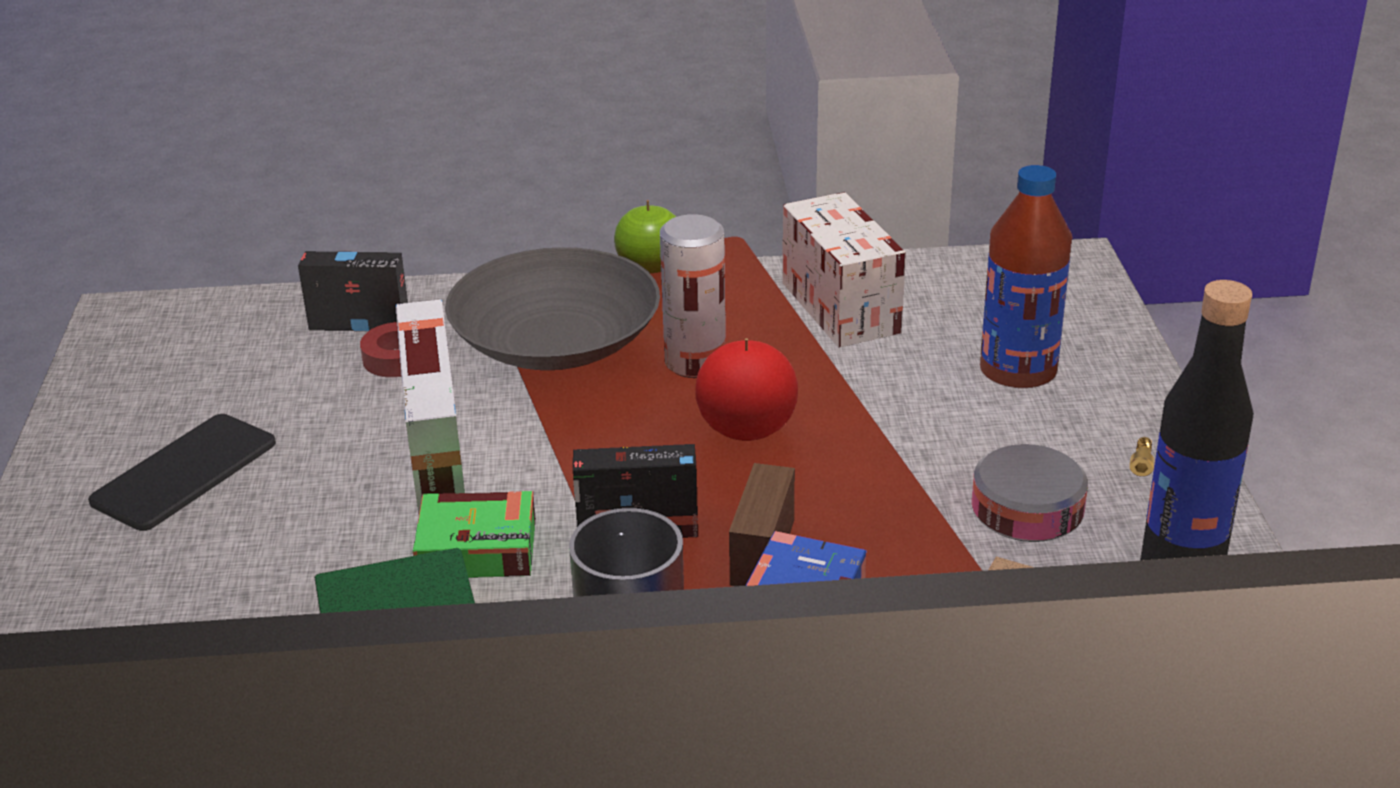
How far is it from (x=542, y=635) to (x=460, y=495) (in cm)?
69.0

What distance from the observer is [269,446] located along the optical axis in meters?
1.417

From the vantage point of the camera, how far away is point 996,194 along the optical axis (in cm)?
362.0

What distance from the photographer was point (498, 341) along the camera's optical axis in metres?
1.541

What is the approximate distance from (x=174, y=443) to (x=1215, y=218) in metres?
2.222

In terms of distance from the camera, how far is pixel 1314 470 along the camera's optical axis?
9.180 feet

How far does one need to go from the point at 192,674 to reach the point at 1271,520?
231.9cm

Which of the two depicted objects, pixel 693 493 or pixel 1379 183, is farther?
pixel 1379 183

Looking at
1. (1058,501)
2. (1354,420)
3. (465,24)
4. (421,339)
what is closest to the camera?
(1058,501)

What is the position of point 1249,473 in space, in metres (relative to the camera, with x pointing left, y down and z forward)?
(-0.880, 0.127, 2.795)

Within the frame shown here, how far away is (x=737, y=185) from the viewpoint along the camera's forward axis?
12.069ft

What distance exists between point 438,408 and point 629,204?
234.6cm

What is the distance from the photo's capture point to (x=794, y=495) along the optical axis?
1312 millimetres

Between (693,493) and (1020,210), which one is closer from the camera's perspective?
(693,493)

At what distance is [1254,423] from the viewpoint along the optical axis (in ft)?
9.551

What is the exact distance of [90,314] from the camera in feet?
5.274

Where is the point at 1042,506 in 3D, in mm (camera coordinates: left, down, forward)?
(-251, 83, 1281)
